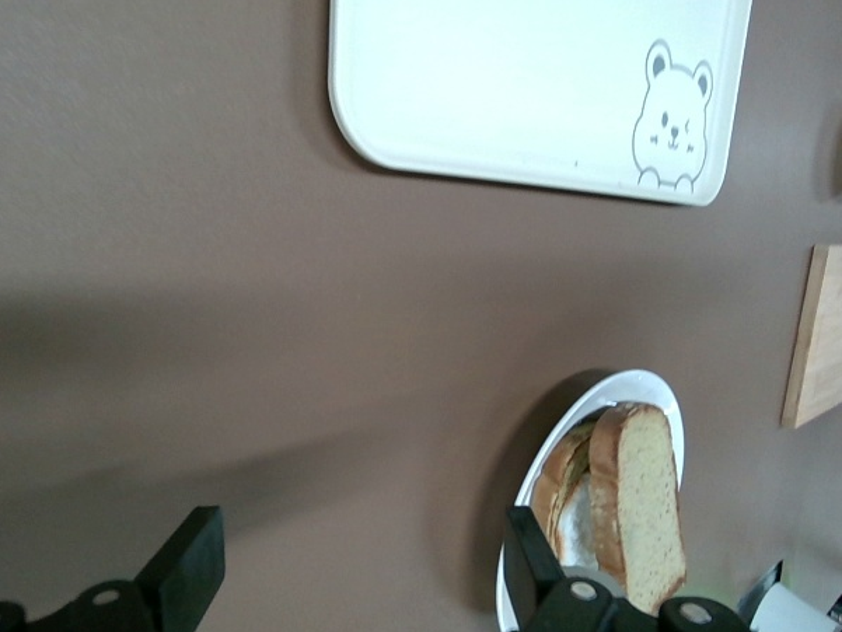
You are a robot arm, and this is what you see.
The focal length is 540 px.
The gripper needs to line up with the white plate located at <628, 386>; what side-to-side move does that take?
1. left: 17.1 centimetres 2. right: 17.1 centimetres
2. right: 17.1 centimetres
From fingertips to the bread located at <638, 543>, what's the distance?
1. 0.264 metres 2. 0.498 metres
1. 0.264 metres
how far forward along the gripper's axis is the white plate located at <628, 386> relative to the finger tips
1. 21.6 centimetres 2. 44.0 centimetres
1. 21.6 centimetres
